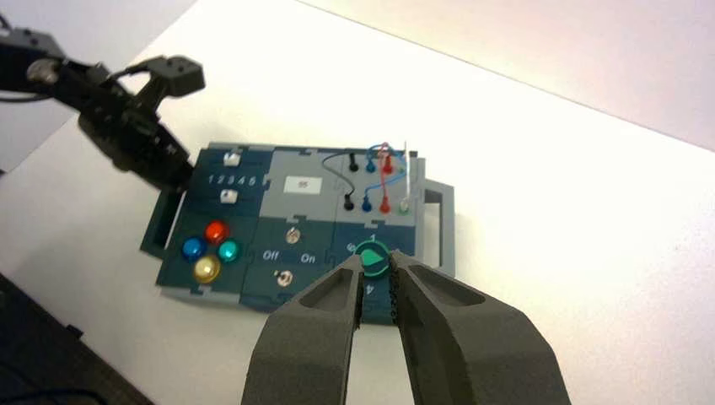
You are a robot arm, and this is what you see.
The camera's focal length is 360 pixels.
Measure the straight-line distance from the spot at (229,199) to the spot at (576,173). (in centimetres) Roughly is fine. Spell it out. fifty-two centimetres
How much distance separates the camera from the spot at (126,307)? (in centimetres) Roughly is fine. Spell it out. fifty-one centimetres
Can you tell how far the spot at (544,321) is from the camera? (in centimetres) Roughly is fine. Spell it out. forty-six centimetres
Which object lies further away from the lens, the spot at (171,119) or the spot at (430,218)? the spot at (171,119)
